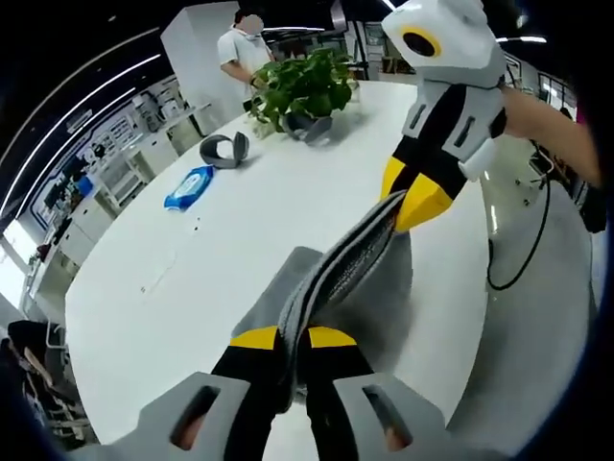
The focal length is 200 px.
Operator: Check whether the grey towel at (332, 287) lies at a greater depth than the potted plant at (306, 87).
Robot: No
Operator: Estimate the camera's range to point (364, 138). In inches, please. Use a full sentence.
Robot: The camera sees point (364, 138) at a depth of 21.5 inches.
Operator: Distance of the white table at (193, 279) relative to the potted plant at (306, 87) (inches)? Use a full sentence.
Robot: Measured point to point, the potted plant at (306, 87) and the white table at (193, 279) are 23.3 inches apart.
